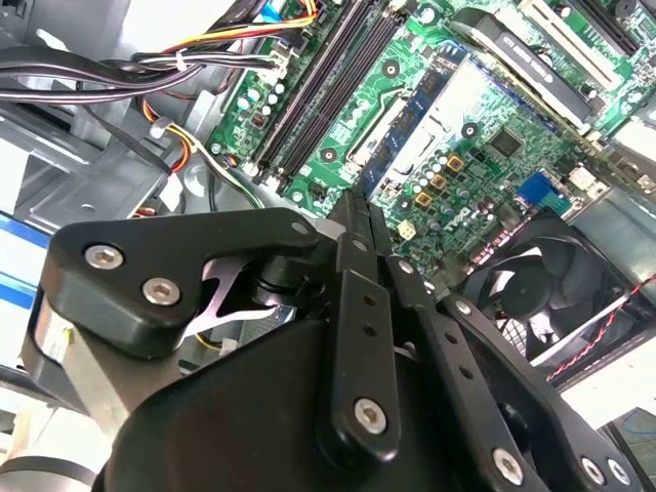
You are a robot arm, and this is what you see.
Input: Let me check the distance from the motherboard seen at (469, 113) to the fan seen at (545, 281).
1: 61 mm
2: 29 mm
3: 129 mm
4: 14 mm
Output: 3
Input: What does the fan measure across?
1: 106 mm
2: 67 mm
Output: 2
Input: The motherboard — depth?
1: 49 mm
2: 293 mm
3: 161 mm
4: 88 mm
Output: 2
